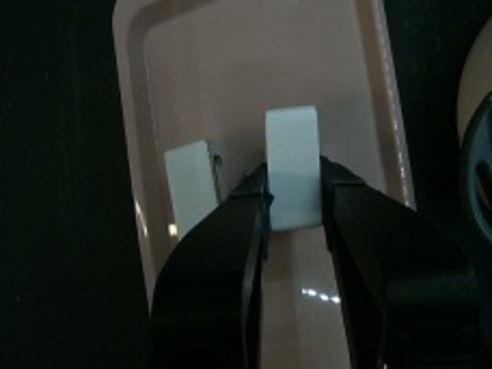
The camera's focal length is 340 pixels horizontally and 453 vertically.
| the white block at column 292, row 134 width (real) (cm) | 1.9 |
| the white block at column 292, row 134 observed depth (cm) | 12.9 |
